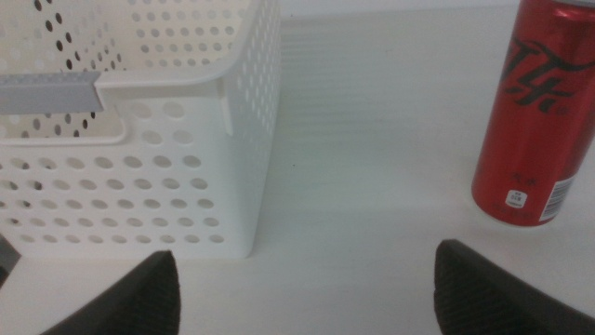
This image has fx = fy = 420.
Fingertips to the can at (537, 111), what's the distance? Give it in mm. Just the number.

168

